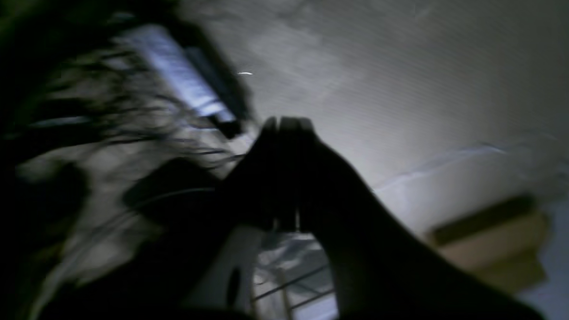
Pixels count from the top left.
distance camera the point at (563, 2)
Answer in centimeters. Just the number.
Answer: 18
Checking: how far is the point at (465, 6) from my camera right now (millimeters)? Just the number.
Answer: 173
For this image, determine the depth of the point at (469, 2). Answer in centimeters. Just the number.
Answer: 17
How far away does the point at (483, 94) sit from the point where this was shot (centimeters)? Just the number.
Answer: 22
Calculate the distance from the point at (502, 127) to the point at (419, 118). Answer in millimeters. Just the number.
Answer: 95
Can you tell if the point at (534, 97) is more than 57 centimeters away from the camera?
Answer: Nope.
